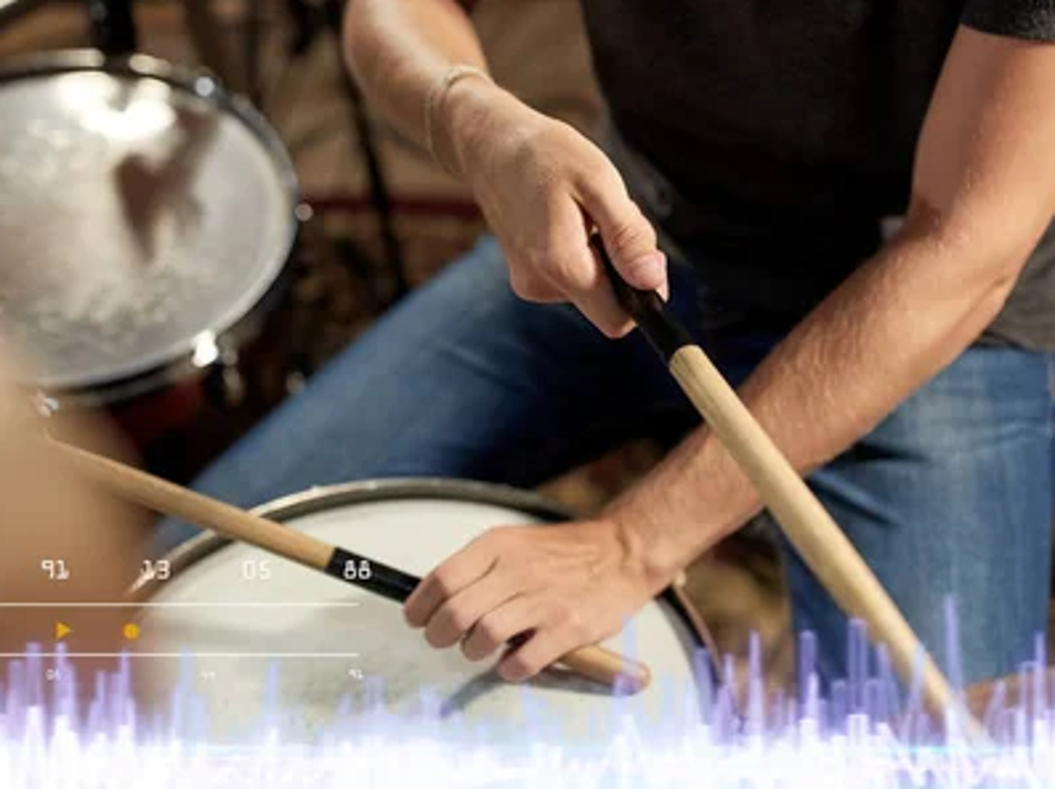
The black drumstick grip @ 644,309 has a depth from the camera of 1018 millimetres.
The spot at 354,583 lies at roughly 1111 millimetres from the camera.
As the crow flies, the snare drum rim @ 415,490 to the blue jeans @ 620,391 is 246 millimetres.
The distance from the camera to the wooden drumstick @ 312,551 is 1083 millimetres.
